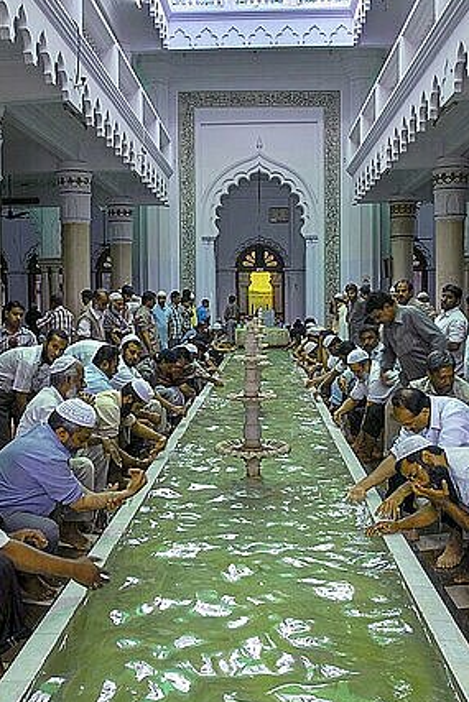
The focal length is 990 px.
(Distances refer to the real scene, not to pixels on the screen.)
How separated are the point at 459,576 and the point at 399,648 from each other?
3.73ft

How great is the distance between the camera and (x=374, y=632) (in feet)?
12.3

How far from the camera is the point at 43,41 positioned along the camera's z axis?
7.24 meters

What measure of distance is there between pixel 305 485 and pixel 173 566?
184 centimetres

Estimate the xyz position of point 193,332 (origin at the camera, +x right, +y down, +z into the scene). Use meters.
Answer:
(-0.65, -0.29, 15.62)

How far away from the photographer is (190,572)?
4.46m

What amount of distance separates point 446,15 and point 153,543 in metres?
4.94

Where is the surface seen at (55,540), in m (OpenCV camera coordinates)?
(-0.80, 0.84, 4.38)

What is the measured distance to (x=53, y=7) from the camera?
24.0 ft

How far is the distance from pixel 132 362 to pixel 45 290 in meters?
14.8

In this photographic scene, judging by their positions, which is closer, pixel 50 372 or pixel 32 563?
pixel 32 563

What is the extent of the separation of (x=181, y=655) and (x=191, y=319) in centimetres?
1391

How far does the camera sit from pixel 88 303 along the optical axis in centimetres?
1020

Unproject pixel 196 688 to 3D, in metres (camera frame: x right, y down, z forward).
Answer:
(-0.13, 1.12, 3.29)

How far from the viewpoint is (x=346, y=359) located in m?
8.69

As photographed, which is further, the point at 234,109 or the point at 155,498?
the point at 234,109

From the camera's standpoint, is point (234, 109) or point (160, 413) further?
point (234, 109)

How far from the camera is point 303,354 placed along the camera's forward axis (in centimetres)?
1473

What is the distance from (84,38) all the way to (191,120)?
454 inches

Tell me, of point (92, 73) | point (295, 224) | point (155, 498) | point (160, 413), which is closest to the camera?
point (155, 498)

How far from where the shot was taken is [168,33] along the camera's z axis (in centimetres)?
1935

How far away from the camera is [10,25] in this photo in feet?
20.4

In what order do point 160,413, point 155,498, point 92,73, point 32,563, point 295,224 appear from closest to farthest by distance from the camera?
point 32,563
point 155,498
point 160,413
point 92,73
point 295,224
